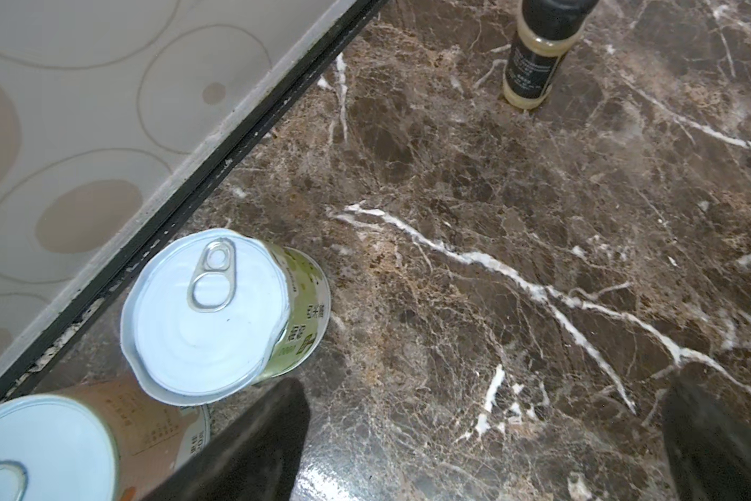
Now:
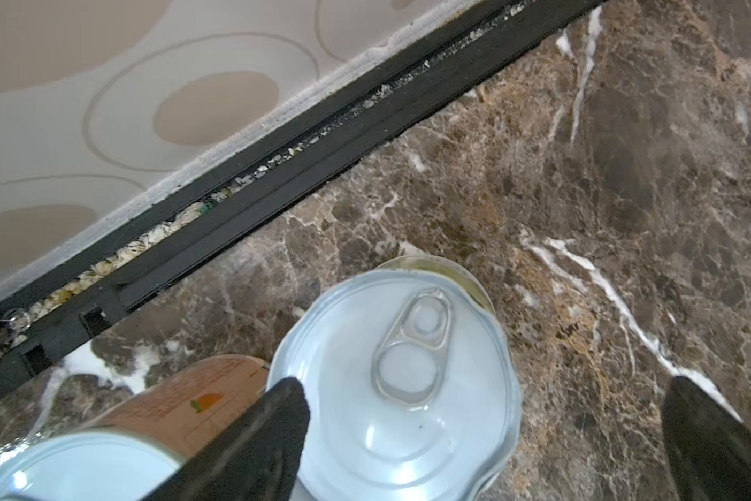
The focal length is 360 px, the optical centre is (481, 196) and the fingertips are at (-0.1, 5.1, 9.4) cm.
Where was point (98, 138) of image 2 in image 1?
out of view
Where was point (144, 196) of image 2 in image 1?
[50, 307]
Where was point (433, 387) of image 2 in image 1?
[230, 294]
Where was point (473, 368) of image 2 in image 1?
[253, 274]
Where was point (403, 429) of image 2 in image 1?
[216, 325]
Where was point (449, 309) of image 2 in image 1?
[230, 246]
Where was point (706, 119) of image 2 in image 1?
[433, 93]
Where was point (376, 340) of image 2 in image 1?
[188, 280]
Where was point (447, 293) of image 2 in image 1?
[229, 238]
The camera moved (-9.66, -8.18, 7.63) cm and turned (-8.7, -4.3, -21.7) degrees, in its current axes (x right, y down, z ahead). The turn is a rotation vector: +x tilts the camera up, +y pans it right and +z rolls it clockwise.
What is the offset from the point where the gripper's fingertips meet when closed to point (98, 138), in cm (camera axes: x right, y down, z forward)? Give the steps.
In image 1: out of view, so can't triangulate
Estimated depth ≈ 15.5 cm
Right of the camera = (x − centre x) × depth ÷ focal length = (98 − 481) × 15.5 ÷ 360 = -16.5 cm
Down from the camera = (y − centre y) × depth ÷ focal length = (138 − 196) × 15.5 ÷ 360 = -2.5 cm
Offset = (right, down, depth) − fingertips = (-16.5, -2.5, 15.5) − (-0.1, 5.1, 9.4) = (-16.4, -7.6, 6.1) cm
Would closing now pinch that exact spot? no
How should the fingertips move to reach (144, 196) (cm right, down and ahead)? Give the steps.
In image 1: (50, 307)
Lens distortion: small, but non-square pixels can throw off triangulation
Estimated depth ≈ 20.5 cm
Right of the camera = (x − centre x) × depth ÷ focal length = (144 − 481) × 20.5 ÷ 360 = -19.2 cm
Down from the camera = (y − centre y) × depth ÷ focal length = (196 − 196) × 20.5 ÷ 360 = 0.0 cm
Offset = (right, down, depth) − fingertips = (-19.2, 0.0, 20.5) − (-0.1, 5.1, 9.4) = (-19.1, -5.1, 11.1) cm
Would closing now pinch that exact spot? no
